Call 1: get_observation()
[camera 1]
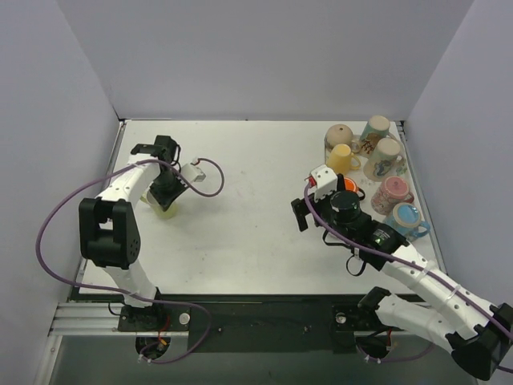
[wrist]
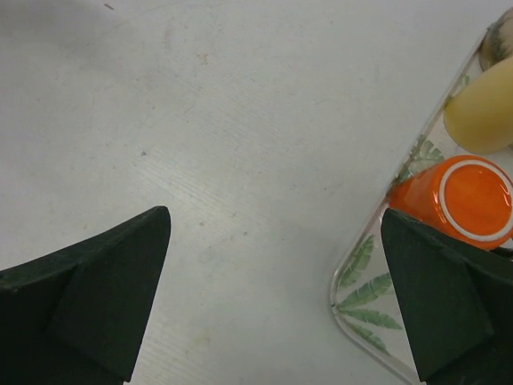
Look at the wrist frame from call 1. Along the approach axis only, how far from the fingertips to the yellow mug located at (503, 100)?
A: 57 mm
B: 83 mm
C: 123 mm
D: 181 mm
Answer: D
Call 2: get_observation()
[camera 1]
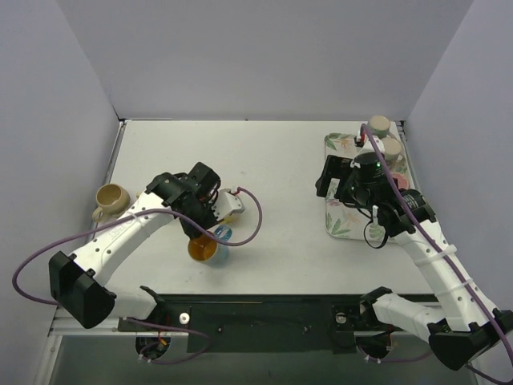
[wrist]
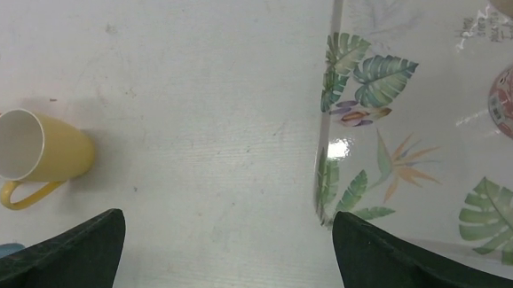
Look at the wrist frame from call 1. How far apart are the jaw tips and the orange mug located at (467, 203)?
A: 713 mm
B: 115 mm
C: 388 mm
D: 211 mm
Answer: D
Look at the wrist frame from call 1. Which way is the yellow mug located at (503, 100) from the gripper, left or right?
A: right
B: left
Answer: A
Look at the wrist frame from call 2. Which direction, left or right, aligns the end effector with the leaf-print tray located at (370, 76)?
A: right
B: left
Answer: A
